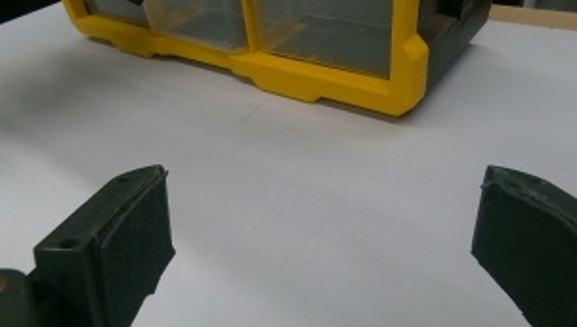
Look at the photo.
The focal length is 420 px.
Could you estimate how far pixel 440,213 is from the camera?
0.210 m.
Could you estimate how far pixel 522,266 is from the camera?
0.081 m.
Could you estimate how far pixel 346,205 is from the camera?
0.222 m.
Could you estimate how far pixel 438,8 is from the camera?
0.259 m.
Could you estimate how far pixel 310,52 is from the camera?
0.298 m.
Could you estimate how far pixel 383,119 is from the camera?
0.281 m.
